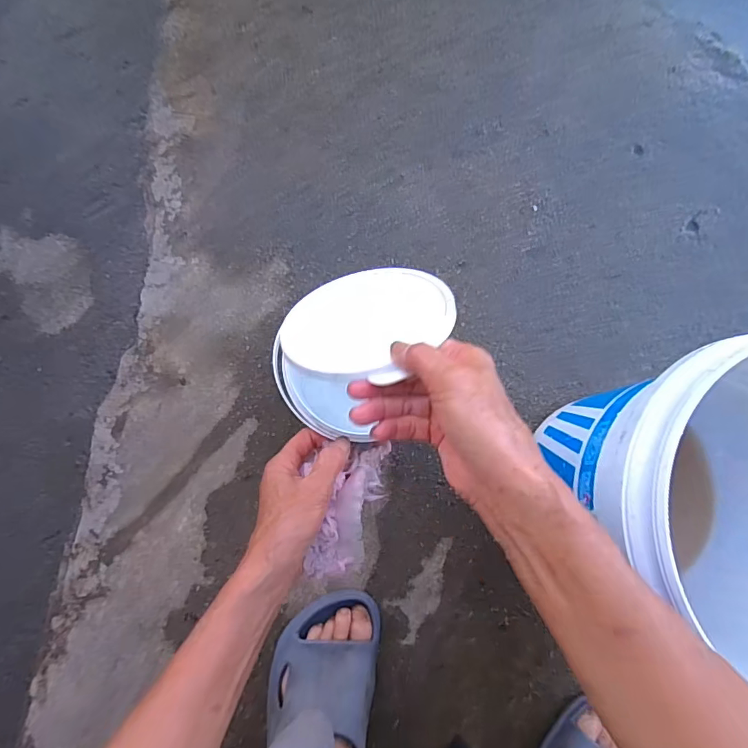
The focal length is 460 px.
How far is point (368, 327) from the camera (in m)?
0.354
